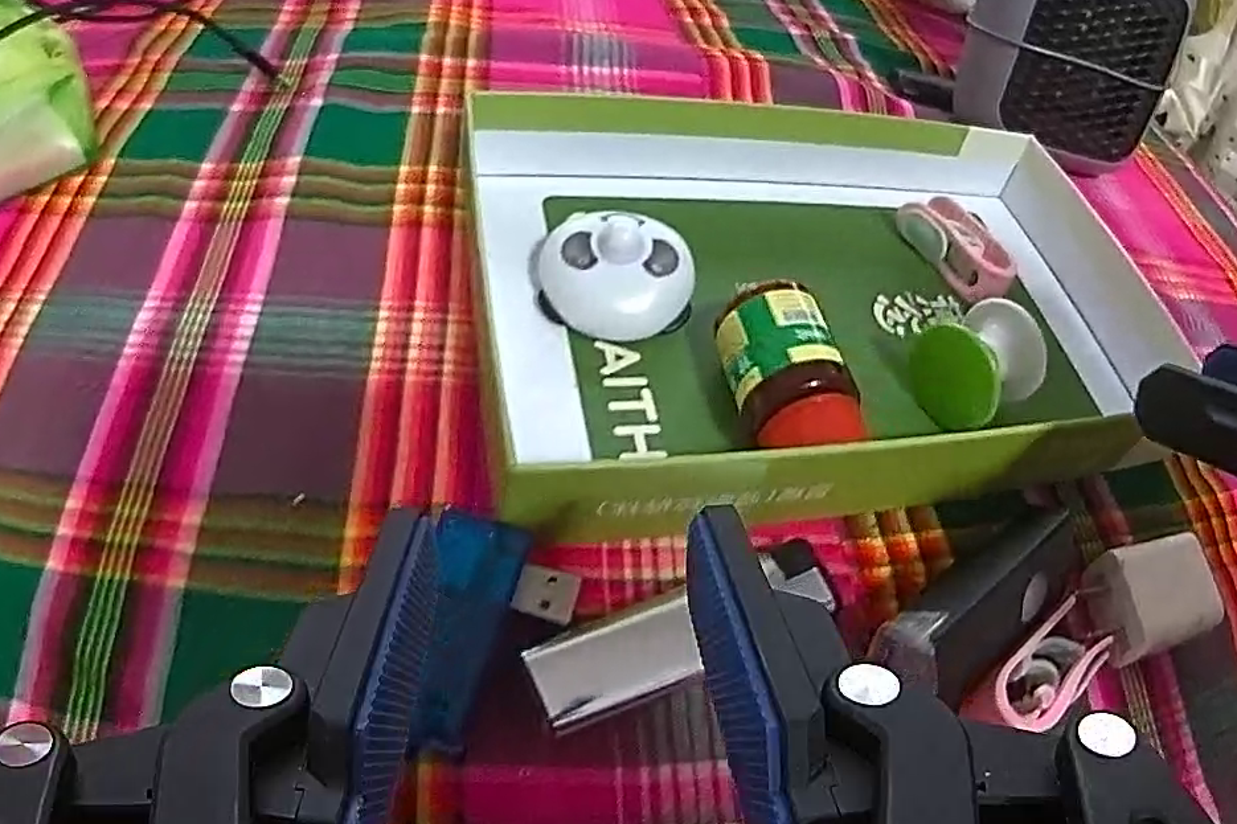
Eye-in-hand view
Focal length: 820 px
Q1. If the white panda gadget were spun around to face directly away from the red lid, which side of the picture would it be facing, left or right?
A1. left

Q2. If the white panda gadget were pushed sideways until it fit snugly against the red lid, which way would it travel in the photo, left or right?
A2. right

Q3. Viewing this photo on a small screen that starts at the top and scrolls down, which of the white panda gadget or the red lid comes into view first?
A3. the white panda gadget

